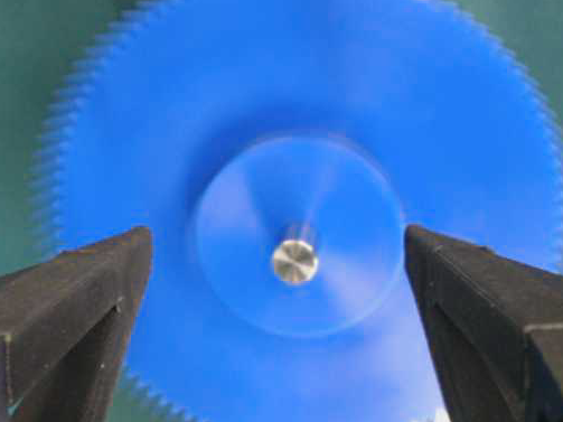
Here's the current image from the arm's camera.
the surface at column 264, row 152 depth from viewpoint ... 19.6 centimetres
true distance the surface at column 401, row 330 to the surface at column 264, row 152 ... 6.8 centimetres
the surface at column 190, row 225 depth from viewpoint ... 20.8 centimetres
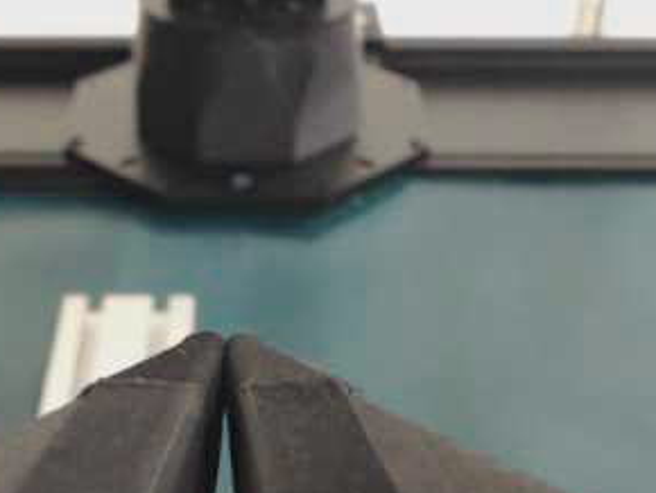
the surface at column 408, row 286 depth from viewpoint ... 70.3 centimetres
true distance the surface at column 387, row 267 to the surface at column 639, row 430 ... 16.5 centimetres
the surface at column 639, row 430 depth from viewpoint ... 60.6 centimetres
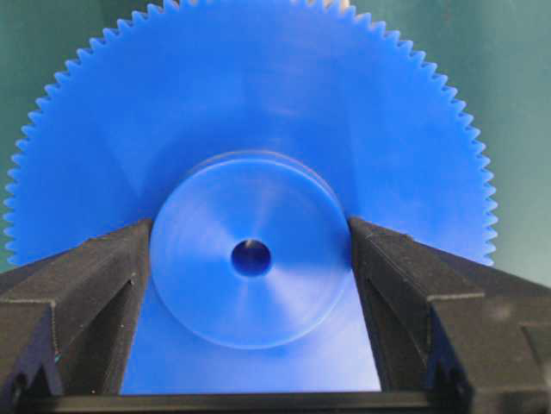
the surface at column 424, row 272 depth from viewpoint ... 11.2 centimetres
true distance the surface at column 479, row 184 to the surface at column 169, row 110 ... 10.2 centimetres
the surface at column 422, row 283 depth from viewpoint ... 10.7 centimetres
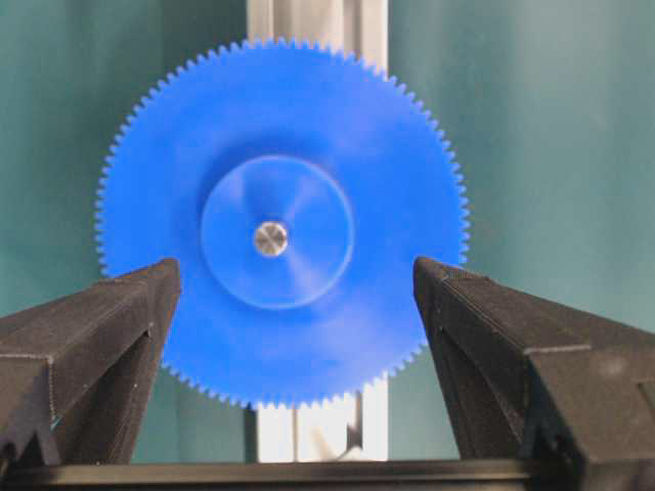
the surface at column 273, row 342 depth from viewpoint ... 26.4 centimetres
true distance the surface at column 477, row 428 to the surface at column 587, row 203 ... 21.2 centimetres
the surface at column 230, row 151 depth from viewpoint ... 25.6 centimetres
